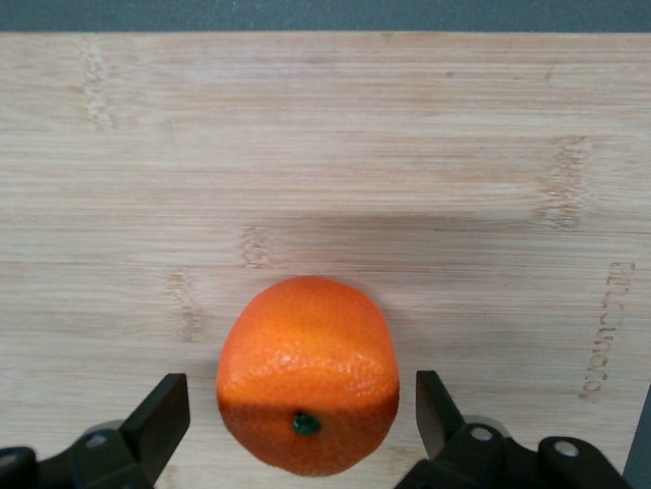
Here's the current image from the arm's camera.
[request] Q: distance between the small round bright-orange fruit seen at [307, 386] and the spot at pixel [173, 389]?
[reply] approx 5 cm
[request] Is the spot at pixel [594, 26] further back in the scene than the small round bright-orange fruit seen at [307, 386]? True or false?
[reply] True
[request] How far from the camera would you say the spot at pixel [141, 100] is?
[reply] Roughly 15 cm from the viewpoint.
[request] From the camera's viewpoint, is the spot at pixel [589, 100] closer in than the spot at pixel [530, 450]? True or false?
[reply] False
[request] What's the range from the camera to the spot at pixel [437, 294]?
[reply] Approximately 17 cm.
